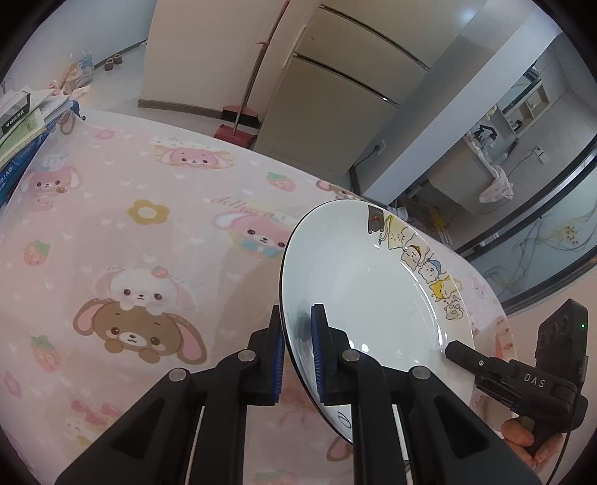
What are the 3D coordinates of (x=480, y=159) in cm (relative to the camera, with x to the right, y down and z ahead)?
(114.4, -57.4, 100.7)

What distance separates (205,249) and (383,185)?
141.5 centimetres

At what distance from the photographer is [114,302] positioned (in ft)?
0.35

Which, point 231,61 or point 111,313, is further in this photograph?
point 231,61

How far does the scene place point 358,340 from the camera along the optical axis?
0.15 meters

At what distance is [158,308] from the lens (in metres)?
0.12

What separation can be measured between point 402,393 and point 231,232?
150 millimetres

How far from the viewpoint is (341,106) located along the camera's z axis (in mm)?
834

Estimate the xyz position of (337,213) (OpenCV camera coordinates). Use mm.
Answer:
(29, -28, 169)

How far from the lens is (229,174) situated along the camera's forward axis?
0.634 feet

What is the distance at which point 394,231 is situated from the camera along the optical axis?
0.20 meters

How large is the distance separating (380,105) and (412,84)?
18.8cm

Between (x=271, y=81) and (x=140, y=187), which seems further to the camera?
(x=271, y=81)

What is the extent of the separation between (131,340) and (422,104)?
149.1 cm

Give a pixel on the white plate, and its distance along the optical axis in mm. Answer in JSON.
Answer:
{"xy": [358, 283], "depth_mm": 175}

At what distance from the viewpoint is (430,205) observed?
2066mm

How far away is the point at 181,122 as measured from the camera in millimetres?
1148

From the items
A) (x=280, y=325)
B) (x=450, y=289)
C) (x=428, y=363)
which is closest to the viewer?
(x=280, y=325)

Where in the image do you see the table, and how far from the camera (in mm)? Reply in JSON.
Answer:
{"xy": [149, 231], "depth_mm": 138}
